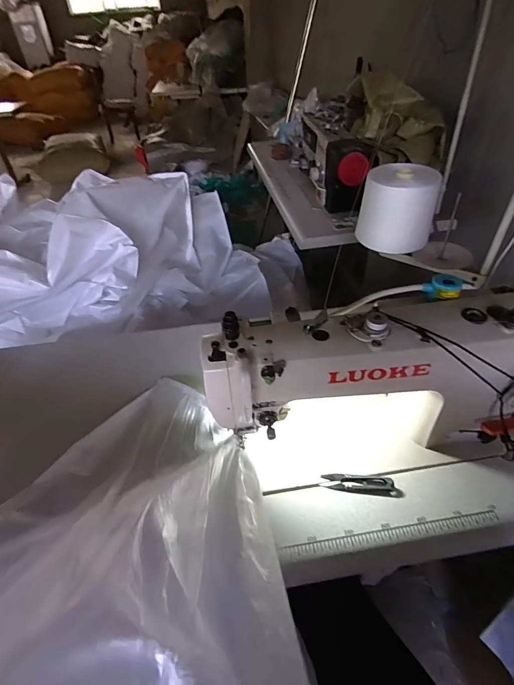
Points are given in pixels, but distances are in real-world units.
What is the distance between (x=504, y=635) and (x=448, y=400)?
23.49 inches

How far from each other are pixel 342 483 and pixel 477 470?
0.664ft

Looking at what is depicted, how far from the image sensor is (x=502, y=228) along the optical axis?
0.719 metres

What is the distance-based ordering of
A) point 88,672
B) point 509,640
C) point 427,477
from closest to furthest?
point 88,672
point 427,477
point 509,640

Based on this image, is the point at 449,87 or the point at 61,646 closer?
the point at 61,646

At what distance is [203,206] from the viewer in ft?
5.213

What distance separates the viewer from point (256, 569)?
37.5 cm

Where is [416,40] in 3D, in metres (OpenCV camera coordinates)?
(0.476, -0.902, 1.061)

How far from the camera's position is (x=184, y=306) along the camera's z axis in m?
1.257

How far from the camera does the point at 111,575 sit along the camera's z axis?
0.964 ft

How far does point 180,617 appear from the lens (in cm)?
29.2

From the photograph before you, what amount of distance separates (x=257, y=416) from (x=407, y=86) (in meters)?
1.197

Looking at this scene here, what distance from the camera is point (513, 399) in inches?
18.65

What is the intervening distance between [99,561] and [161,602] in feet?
0.205

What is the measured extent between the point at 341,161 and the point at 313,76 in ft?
5.205

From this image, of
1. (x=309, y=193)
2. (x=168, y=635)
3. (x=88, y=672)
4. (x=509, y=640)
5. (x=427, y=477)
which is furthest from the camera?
(x=309, y=193)

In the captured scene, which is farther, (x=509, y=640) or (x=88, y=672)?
(x=509, y=640)

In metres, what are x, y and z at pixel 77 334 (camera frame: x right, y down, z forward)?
(-0.421, -0.019, 0.835)

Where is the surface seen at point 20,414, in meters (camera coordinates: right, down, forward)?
(-0.495, 0.150, 0.744)

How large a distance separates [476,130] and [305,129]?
617 millimetres

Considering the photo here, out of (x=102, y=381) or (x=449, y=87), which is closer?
(x=102, y=381)

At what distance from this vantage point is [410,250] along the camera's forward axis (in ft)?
2.742

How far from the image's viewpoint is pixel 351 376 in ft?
1.426
